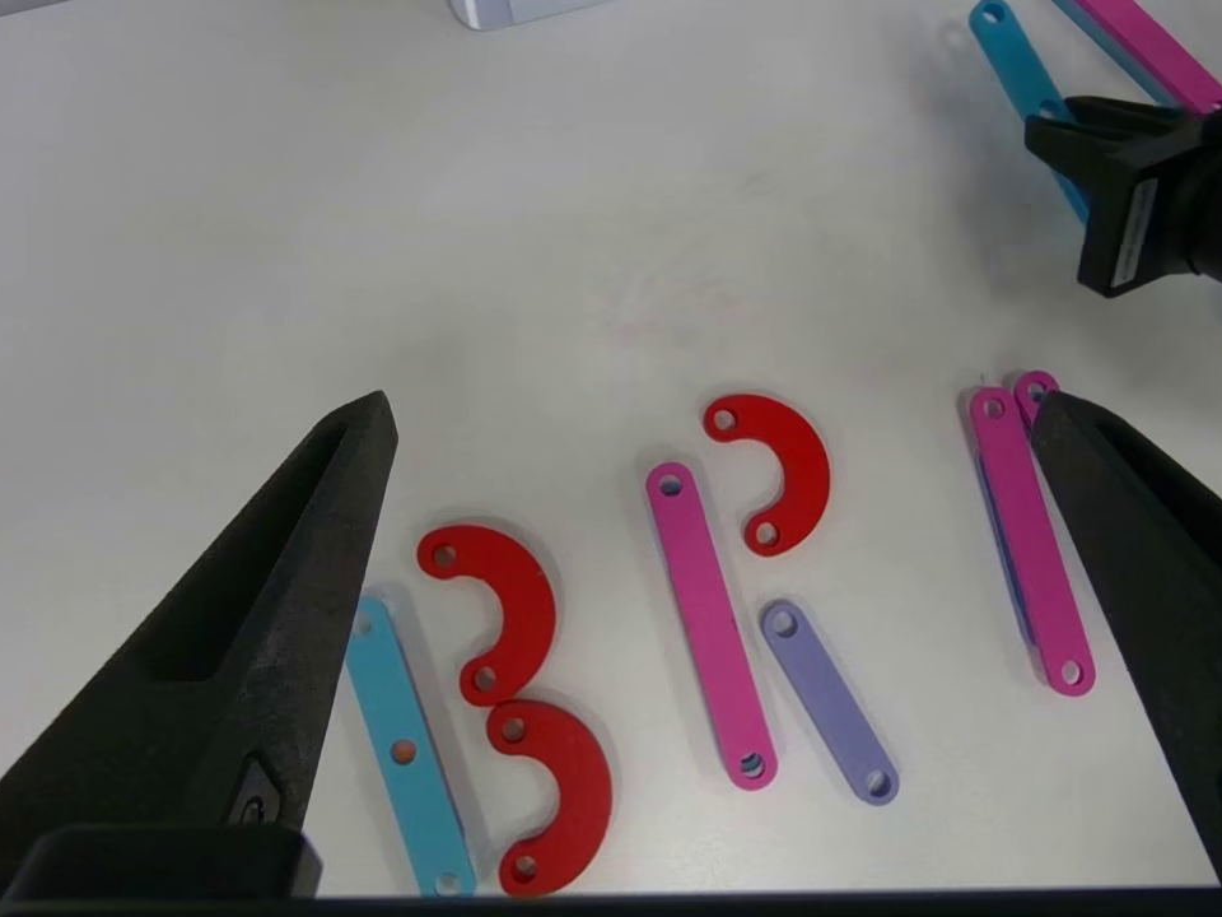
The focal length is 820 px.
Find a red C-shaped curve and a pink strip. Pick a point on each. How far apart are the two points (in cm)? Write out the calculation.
Red C-shaped curve: pixel (475, 552), depth ≈ 32.5 cm
Pink strip: pixel (672, 492), depth ≈ 33.9 cm
Difference in the image plane ≈ 8.2 cm
Depth difference = 33.9 - 32.5 = 1.4 cm
Total distance = √(difference in the image plane² + depth difference²) = √(8.2² + 1.4²) = 8.3 cm
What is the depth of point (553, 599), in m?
0.329
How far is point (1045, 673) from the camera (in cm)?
33.9
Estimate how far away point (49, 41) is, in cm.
36.3
